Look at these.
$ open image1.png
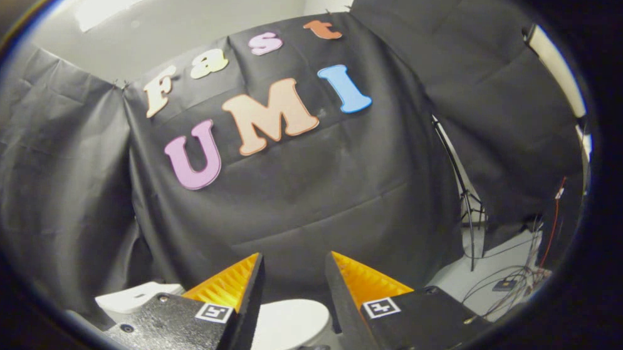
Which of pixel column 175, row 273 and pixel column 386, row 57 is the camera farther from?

pixel column 386, row 57

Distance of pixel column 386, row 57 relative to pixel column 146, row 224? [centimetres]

154.6

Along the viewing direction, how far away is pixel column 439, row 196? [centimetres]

77.3

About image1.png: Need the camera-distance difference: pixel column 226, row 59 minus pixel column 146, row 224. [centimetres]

26.0

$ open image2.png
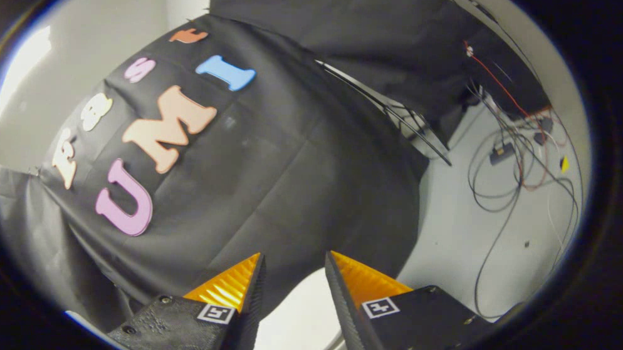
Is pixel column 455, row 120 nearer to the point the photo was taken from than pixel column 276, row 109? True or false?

false

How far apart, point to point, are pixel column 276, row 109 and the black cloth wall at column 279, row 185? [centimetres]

32.3

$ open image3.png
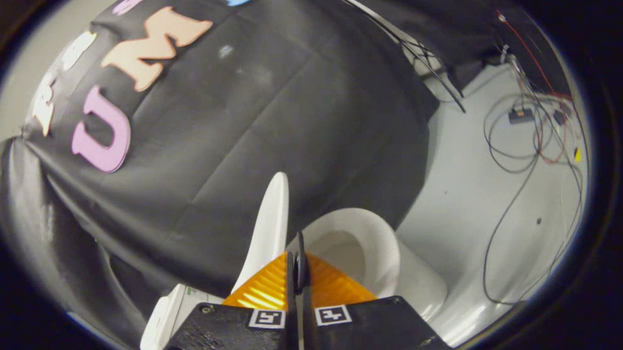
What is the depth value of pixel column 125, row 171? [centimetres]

47.0

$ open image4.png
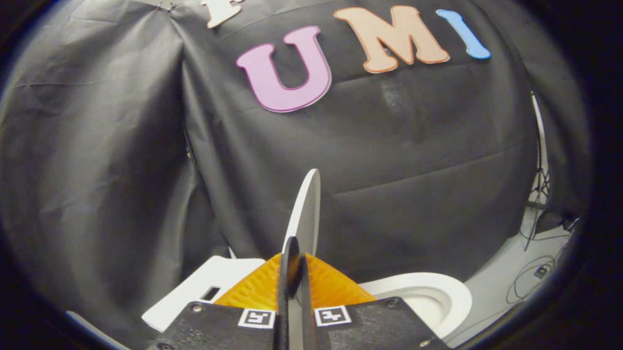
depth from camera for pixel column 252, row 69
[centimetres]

59.1

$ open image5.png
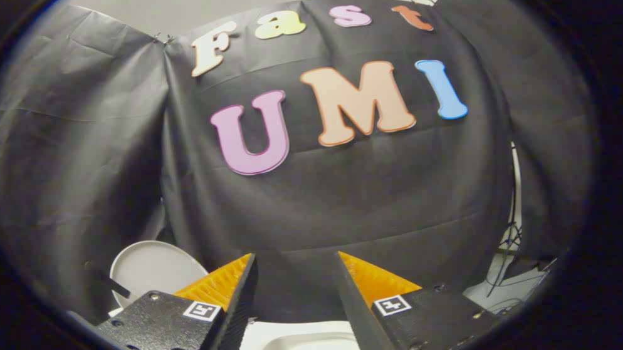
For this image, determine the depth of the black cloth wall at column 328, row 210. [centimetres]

62.4

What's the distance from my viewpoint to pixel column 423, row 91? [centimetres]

61.3

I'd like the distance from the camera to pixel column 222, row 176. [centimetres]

68.3

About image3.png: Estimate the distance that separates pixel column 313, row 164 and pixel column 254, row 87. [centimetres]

29.8

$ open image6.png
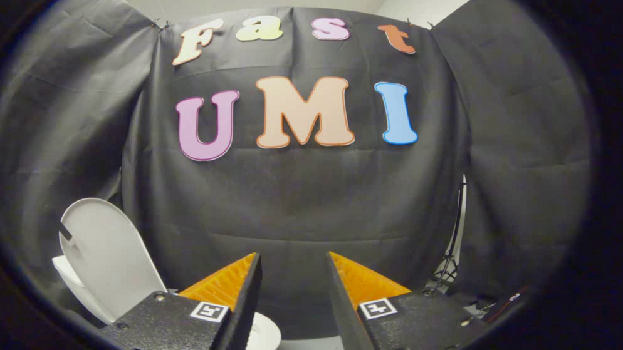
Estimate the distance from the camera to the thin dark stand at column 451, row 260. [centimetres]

81.5

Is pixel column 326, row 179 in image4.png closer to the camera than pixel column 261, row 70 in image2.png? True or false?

true

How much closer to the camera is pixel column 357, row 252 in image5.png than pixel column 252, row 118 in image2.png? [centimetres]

10.4

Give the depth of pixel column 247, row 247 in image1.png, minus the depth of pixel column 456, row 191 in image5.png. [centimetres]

12.8

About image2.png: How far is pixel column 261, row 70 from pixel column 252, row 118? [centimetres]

28.2

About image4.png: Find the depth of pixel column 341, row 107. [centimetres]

55.8

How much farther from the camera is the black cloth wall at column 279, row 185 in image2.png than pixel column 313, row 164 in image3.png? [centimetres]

9.8

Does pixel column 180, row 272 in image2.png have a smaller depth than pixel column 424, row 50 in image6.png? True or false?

true

